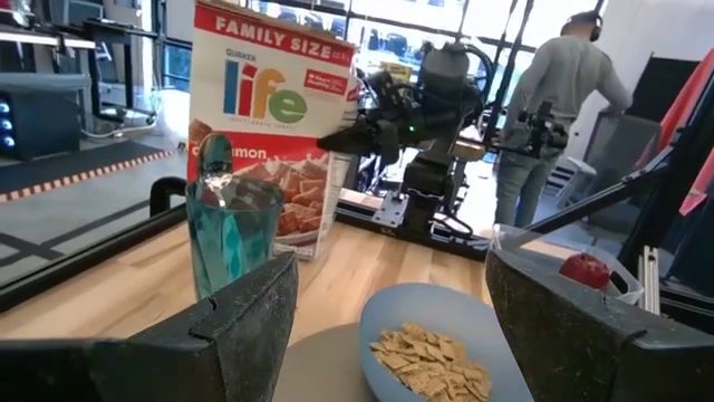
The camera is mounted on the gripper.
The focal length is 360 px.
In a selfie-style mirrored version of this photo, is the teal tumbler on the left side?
no
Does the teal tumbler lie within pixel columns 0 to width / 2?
yes
